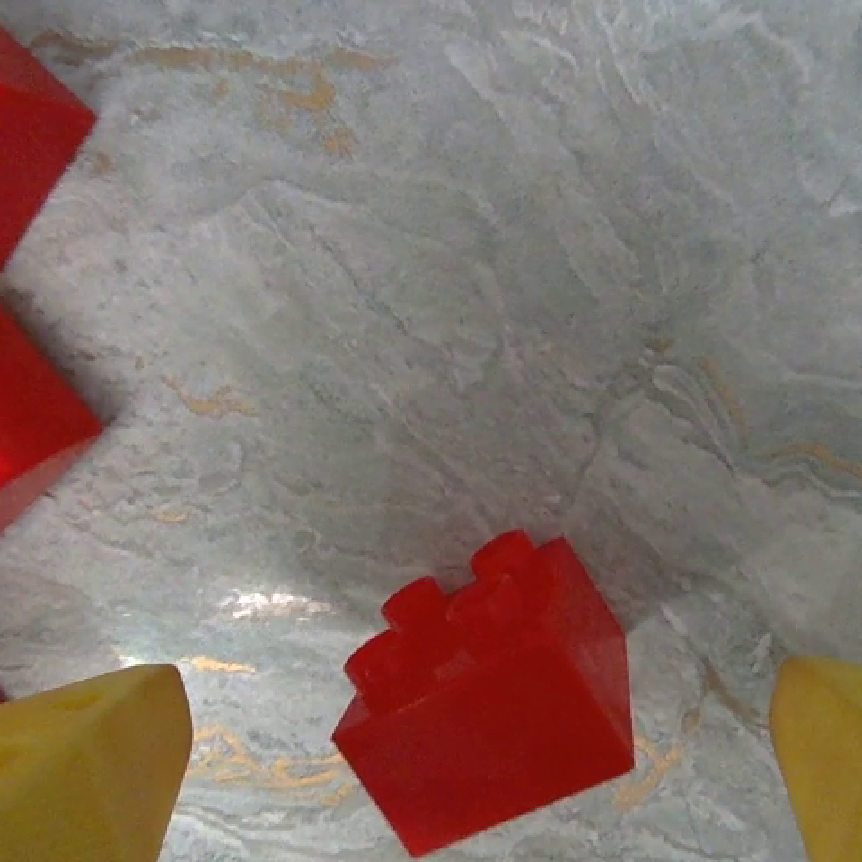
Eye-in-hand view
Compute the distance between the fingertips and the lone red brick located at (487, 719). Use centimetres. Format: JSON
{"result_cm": 1.1}
